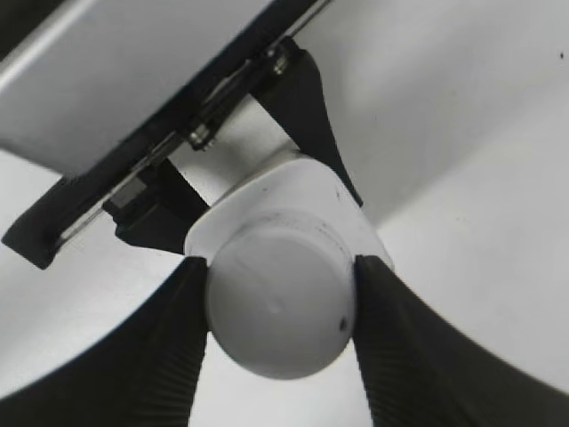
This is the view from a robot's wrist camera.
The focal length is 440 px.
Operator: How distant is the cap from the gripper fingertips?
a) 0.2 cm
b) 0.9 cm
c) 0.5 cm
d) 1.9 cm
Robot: d)
